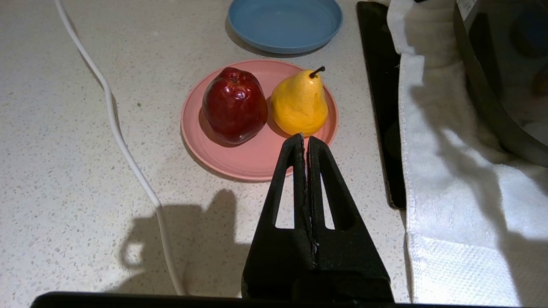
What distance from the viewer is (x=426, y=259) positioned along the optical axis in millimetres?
284

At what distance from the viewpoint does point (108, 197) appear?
1.026 feet

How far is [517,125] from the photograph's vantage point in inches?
11.96

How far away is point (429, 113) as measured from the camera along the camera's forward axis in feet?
1.28

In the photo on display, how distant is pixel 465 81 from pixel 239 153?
35.2 cm

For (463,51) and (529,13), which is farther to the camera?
(463,51)

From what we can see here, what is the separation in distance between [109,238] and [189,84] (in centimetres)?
23.4

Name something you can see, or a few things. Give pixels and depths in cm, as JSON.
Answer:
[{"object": "pink plate", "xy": [253, 158], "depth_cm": 34.1}]

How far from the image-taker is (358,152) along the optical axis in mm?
360

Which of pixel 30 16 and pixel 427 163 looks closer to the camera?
pixel 427 163

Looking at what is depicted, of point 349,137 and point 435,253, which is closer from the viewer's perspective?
point 435,253

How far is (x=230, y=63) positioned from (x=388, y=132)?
0.857ft

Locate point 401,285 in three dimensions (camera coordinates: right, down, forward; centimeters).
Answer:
(12.5, 12.7, 27.6)

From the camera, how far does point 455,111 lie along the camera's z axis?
39.0 cm

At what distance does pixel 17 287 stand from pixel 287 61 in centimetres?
42.8

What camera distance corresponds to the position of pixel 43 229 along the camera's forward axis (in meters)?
0.29

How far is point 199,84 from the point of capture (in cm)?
38.5

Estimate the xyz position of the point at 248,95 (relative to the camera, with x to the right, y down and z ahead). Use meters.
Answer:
(-0.028, -0.066, 0.292)
